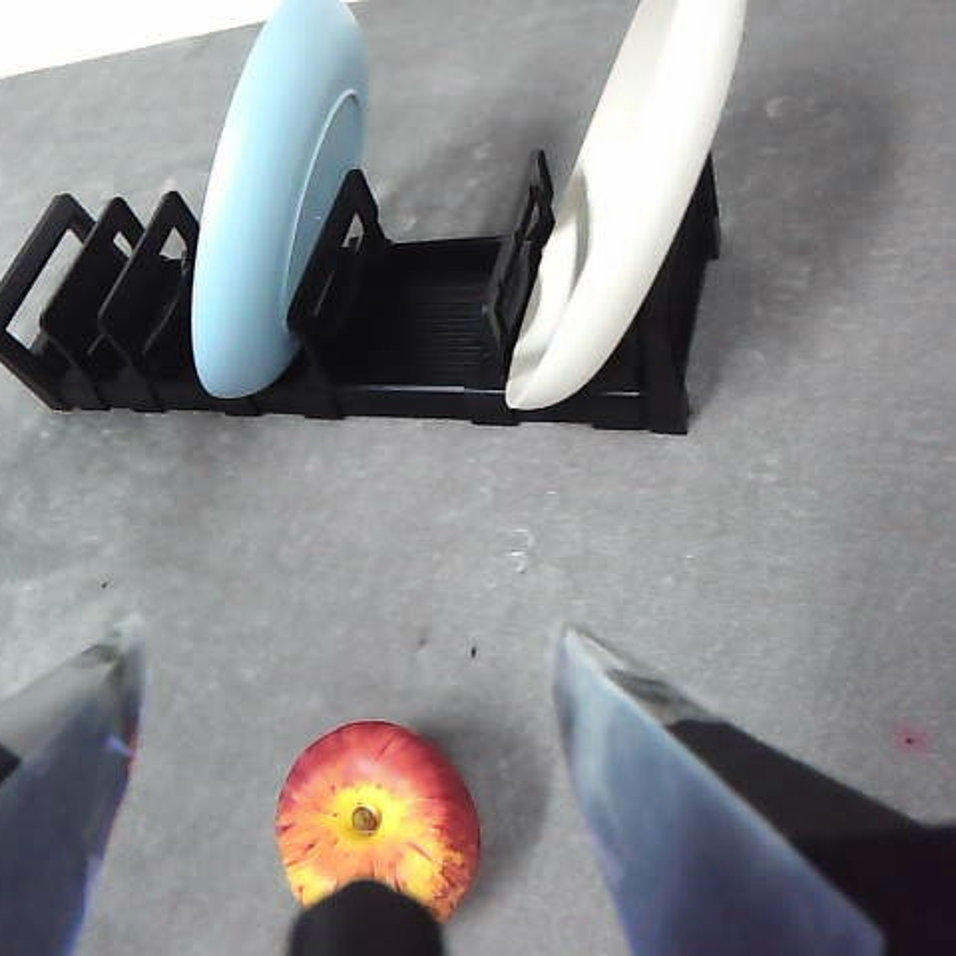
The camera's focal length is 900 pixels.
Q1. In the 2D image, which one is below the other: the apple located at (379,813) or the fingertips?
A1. the apple located at (379,813)

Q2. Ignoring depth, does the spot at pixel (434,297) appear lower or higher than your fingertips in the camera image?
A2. higher

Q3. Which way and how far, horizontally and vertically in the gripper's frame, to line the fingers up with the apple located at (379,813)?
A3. 9 mm right and 144 mm down

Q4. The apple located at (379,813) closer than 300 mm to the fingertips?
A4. yes

